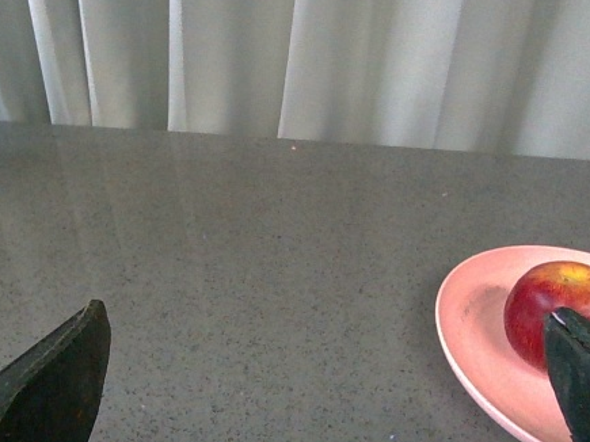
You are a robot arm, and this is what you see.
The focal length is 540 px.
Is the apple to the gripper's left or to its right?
Right

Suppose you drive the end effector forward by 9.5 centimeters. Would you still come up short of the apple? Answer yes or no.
Yes

